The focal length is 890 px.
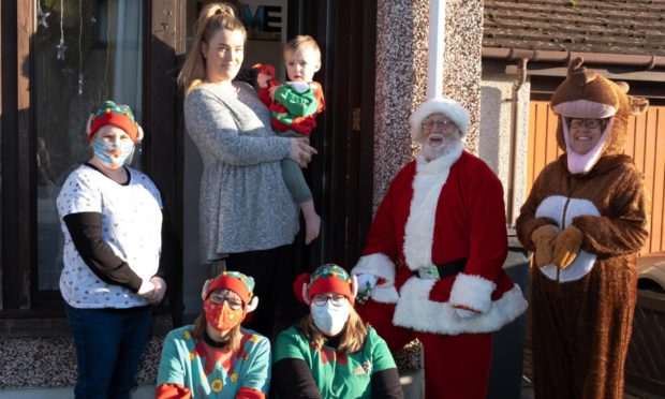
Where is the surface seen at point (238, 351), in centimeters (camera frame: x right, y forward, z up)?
(-38, 362, -62)

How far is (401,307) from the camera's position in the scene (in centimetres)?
408

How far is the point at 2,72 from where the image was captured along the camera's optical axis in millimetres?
4242

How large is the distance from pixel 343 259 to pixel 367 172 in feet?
1.72

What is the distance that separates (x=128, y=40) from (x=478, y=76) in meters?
1.84

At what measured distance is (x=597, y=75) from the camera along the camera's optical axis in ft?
13.8

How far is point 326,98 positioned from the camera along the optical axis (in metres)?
5.02

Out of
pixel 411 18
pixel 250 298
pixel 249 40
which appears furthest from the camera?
pixel 249 40

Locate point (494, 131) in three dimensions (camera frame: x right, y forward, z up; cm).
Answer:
(188, 1024, 79)

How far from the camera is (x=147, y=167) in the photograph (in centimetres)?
453

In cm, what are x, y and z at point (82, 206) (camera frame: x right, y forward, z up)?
(-99, 352, -3)

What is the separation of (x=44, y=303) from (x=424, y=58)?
2284 mm

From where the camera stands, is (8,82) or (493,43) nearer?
(8,82)

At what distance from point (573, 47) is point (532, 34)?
1.68ft

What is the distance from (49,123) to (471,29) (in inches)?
88.0

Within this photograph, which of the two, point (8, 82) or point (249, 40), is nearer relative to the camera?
point (8, 82)

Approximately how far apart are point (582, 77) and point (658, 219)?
764 cm

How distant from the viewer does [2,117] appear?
14.0 feet

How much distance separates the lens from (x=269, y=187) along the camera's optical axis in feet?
13.7

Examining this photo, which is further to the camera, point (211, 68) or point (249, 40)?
point (249, 40)

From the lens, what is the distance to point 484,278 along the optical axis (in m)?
3.84

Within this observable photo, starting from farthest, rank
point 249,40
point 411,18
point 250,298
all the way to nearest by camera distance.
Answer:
point 249,40 > point 411,18 > point 250,298

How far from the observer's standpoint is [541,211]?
167 inches
